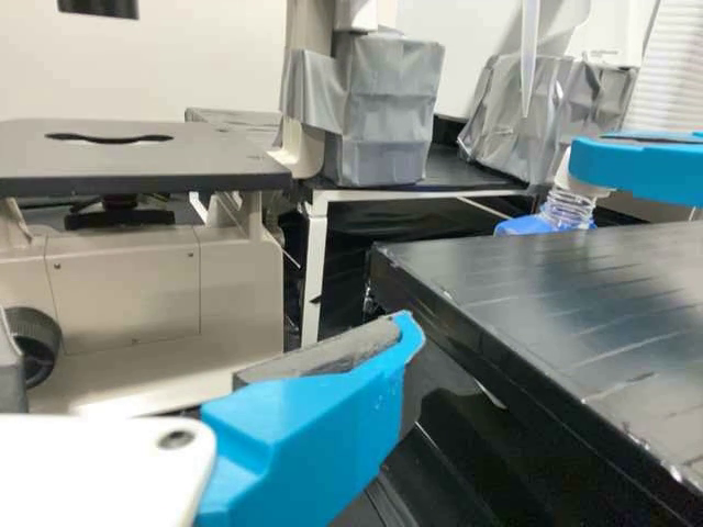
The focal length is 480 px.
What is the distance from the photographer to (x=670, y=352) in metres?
0.194

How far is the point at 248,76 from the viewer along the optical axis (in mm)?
874

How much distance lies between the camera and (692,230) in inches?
15.00

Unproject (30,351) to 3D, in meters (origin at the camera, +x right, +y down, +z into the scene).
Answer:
(-0.184, 0.051, 0.278)

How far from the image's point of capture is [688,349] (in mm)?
198

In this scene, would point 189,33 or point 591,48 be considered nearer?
point 591,48

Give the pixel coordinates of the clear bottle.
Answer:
(570, 208)

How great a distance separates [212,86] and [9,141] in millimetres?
601

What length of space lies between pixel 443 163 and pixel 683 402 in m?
0.415

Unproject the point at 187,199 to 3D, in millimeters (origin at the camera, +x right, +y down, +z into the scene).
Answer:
(-290, -115, 852)

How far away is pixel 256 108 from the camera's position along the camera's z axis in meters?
0.900

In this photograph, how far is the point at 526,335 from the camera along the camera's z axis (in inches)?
7.71

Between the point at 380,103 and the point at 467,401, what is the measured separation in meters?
0.251

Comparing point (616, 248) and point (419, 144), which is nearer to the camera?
point (616, 248)

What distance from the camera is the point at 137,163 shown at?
0.288 metres

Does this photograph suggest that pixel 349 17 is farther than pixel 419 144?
No

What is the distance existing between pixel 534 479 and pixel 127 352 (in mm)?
293

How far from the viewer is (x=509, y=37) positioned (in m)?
0.552
